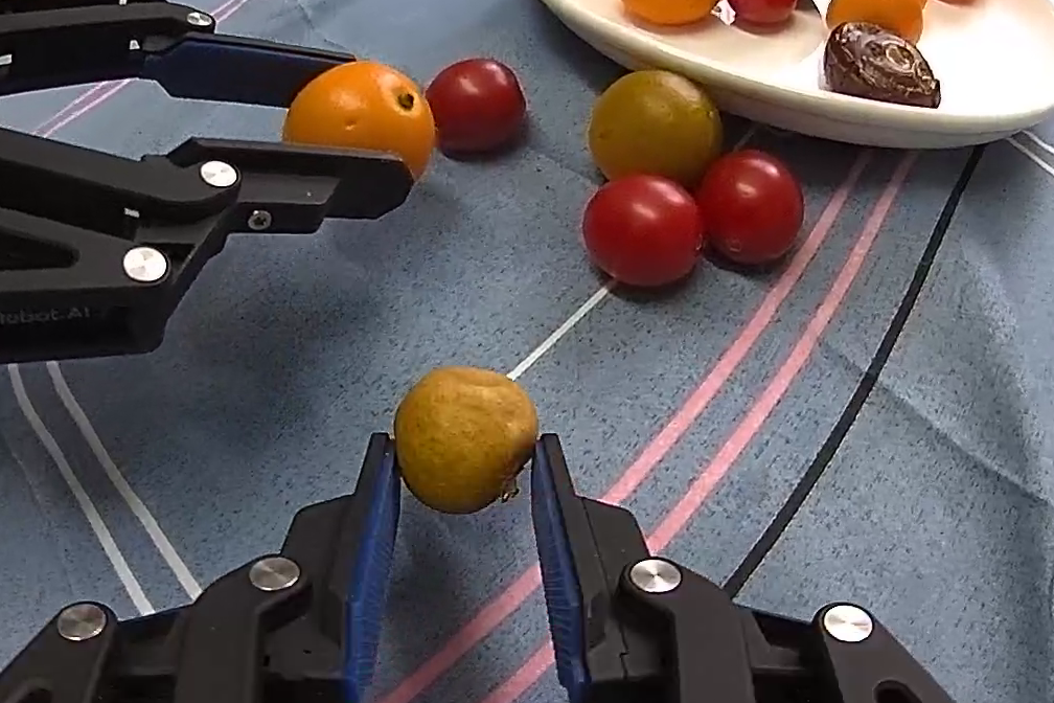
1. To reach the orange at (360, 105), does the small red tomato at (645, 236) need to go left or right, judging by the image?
Left.
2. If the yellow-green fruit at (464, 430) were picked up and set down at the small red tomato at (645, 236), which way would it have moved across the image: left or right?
Right.
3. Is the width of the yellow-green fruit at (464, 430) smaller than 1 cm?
No.
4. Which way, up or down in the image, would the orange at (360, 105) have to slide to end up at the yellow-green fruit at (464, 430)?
Down.
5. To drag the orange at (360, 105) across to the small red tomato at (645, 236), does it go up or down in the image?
Down.
